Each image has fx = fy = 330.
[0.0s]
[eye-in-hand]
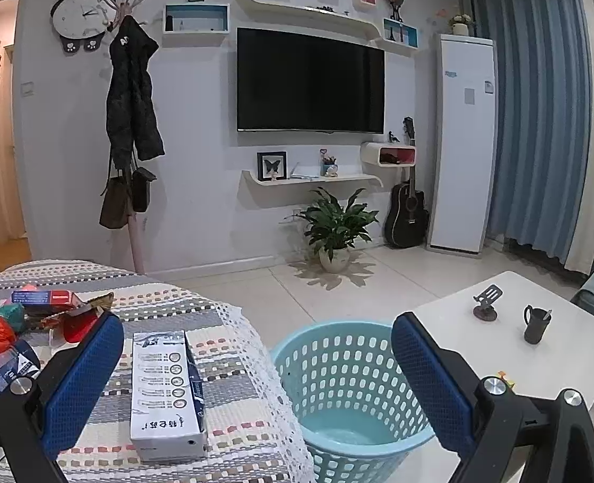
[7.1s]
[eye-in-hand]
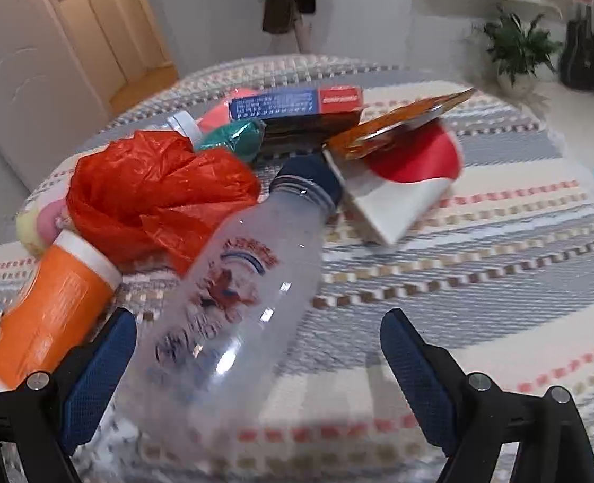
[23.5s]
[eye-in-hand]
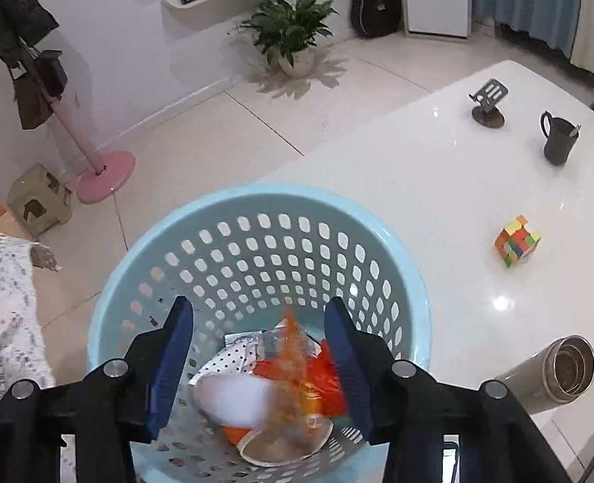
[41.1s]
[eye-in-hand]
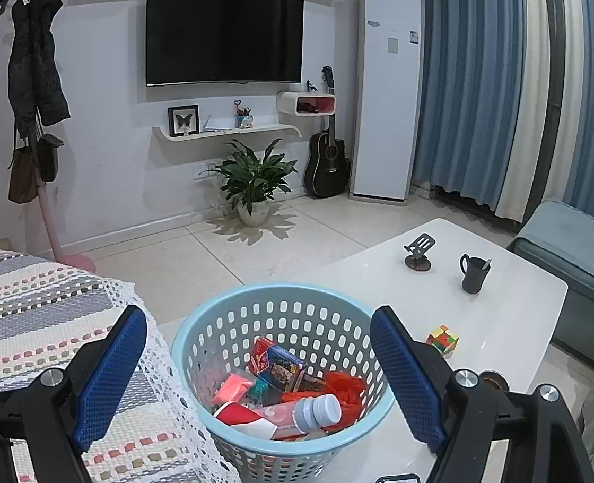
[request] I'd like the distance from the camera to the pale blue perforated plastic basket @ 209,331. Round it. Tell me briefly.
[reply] Maybe 42 cm.
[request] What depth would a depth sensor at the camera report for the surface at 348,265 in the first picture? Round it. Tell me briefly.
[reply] It's roughly 225 cm from the lens.
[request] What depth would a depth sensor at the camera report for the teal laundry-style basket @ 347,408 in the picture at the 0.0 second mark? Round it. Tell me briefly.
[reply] That's 56 cm.
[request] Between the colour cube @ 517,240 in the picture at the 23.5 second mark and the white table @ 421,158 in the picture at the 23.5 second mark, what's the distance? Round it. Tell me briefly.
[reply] I'd say 27 cm.
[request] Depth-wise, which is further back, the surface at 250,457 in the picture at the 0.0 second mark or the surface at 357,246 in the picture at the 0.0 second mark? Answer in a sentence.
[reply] That would be the surface at 357,246 in the picture at the 0.0 second mark.
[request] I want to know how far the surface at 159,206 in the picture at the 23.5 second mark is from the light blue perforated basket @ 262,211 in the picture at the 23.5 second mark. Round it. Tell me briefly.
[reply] Roughly 110 cm.
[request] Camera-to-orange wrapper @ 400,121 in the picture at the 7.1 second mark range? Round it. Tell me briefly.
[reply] Around 16 cm.
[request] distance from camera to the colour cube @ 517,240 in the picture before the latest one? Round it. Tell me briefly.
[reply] I'd estimate 44 cm.
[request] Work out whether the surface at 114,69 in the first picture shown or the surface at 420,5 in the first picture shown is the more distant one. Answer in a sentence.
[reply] The more distant is the surface at 420,5 in the first picture shown.
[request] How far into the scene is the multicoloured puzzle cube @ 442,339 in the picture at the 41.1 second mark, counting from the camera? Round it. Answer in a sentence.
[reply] The multicoloured puzzle cube @ 442,339 in the picture at the 41.1 second mark sits about 66 cm away.
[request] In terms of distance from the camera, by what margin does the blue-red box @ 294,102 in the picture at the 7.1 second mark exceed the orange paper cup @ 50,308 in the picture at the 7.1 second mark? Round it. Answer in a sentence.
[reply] The blue-red box @ 294,102 in the picture at the 7.1 second mark is farther by 6 cm.
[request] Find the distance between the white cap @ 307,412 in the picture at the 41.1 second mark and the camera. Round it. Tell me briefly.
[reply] Roughly 34 cm from the viewpoint.
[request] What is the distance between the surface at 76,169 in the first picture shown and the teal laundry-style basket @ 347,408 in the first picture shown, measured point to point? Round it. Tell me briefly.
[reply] About 176 cm, straight-line.
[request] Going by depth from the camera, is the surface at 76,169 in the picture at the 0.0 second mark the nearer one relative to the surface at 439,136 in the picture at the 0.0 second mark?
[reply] Yes
